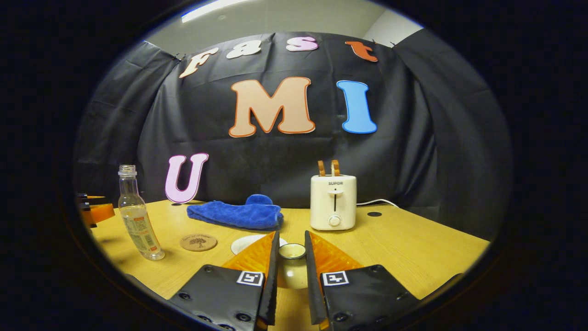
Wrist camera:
In reality, the white toaster is 12 centimetres wide.
Between the teacup lid and the blue towel, the one closer to the camera is the teacup lid.
Comparing how far the round cork coaster and the white toaster are from the camera, the farther is the white toaster.
